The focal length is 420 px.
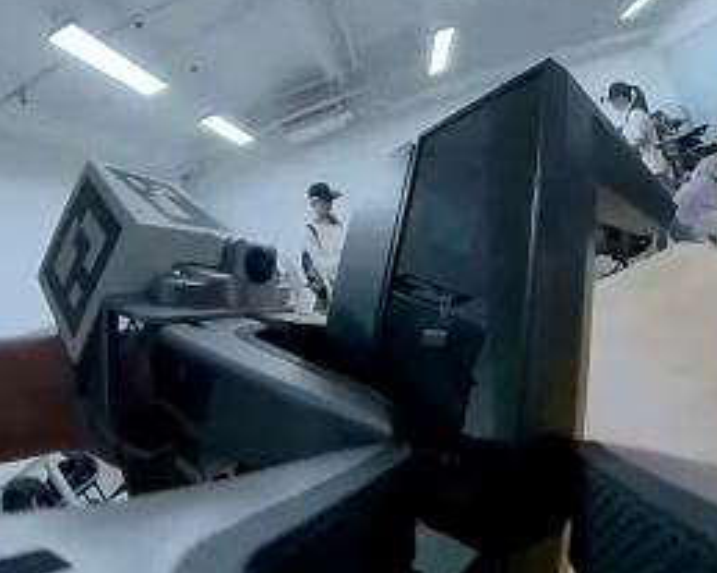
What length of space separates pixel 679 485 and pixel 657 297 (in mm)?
868

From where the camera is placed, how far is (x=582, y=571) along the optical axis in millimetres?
84

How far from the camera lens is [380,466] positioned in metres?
0.090

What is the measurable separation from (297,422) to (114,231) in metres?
0.112

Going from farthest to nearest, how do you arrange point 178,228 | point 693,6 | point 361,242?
point 693,6 > point 178,228 > point 361,242

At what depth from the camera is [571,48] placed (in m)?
4.558

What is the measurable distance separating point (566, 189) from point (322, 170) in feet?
18.145

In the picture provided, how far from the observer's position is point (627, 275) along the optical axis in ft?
3.040

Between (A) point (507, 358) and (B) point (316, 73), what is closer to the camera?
(A) point (507, 358)

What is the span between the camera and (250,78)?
14.761 ft

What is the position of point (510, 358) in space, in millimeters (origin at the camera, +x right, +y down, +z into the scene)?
(35, 18, 93)

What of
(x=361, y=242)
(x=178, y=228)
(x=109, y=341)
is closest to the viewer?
(x=361, y=242)

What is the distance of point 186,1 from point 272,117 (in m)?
2.320

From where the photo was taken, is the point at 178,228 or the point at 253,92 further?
the point at 253,92

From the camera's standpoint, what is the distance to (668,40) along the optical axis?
409.6 centimetres

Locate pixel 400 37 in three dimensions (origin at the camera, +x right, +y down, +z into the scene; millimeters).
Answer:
(358, -2951, 4489)

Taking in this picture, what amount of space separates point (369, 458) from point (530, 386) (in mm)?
40

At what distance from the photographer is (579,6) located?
4215 mm

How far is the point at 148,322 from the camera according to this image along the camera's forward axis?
16.3 cm

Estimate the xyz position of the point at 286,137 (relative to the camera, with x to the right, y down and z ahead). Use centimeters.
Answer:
(-100.5, -192.7, 544.0)

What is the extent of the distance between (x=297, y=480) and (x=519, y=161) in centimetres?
9.0

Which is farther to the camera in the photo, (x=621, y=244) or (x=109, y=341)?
(x=621, y=244)

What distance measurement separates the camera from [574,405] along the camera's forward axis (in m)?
0.092
